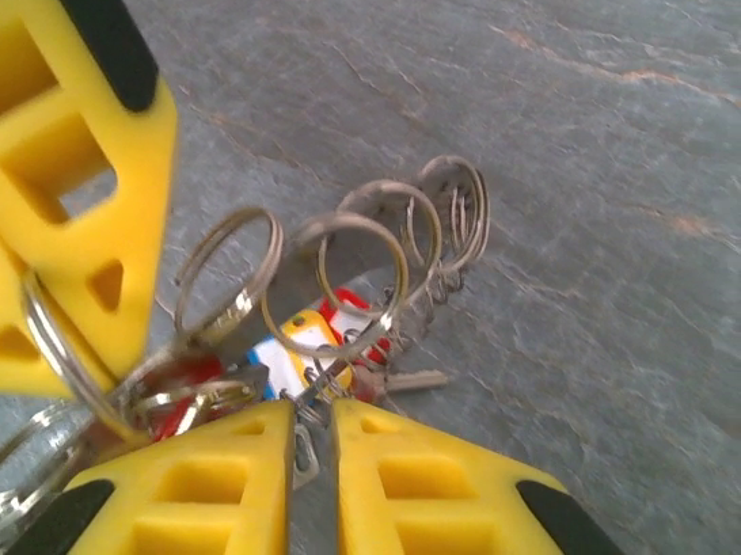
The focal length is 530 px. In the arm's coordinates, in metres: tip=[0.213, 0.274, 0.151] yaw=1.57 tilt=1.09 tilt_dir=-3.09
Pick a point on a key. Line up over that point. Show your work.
Key: pixel (417, 381)
Spot straight below the gripper: (351, 527)
Offset right in the picture ≈ 0.031 m
Offset up in the picture ≈ 0.055 m
Picture right, in the arm's axes = (cos(yaw), sin(yaw)) = (cos(1.57), sin(1.57)) = (0.001, 1.000)
Picture up, in the arm's axes = (-sin(yaw), cos(yaw)) = (-1.000, 0.001)
Move = offset right * picture right + offset up * picture up = 0.031 * (0.001, 1.000) + 0.055 * (-1.000, 0.001) = (-0.055, 0.031) m
Target = tip + move = (0.213, 0.274) + (-0.055, 0.031) = (0.158, 0.305) m
Length of the move = sqrt((-0.055)^2 + 0.031^2) = 0.063 m
Lined up before the move (within 0.02 m)? 0.063 >= 0.02, so no
